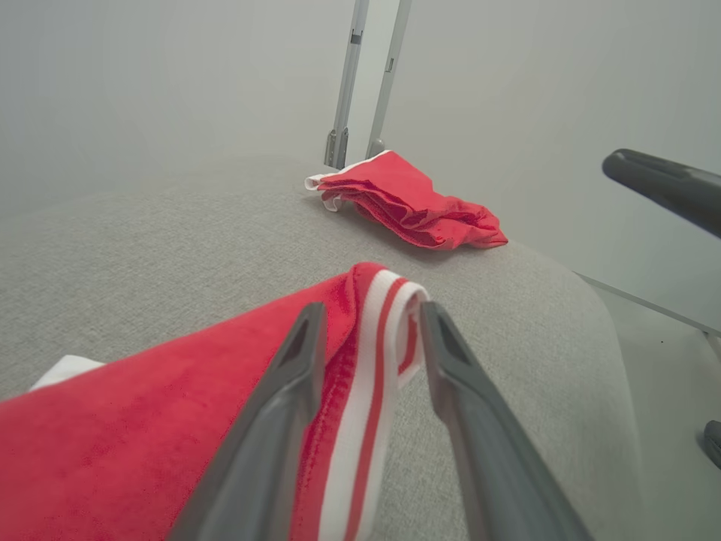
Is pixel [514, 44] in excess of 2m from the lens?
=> no
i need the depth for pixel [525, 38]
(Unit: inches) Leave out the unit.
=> 35.3
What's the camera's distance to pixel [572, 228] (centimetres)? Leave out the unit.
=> 111.2
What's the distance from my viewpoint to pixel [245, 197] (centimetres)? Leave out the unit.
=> 37.8
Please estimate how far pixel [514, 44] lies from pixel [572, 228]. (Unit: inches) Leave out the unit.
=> 21.7
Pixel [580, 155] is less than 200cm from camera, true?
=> yes
